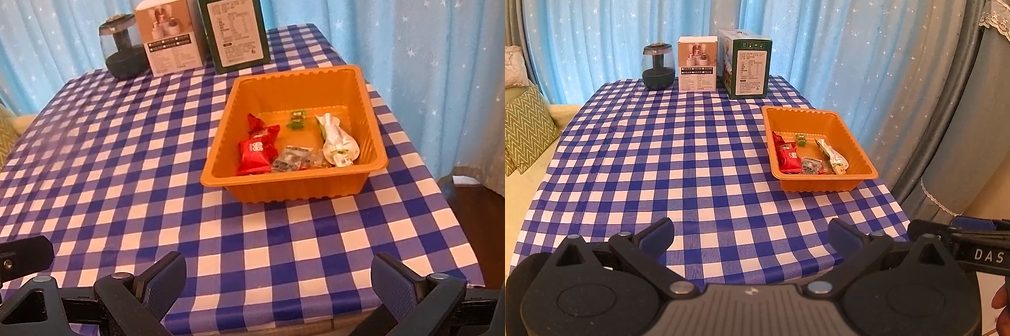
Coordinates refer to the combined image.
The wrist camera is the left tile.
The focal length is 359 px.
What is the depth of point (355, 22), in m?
1.017
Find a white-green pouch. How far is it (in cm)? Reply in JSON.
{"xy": [339, 142], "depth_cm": 48.3}
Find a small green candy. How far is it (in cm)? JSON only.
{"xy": [295, 119], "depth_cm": 57.5}
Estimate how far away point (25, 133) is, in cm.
75.4
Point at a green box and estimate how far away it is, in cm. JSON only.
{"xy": [234, 21], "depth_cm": 70.7}
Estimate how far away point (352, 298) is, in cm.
33.2
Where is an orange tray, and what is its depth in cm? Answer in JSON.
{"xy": [254, 90], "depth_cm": 60.4}
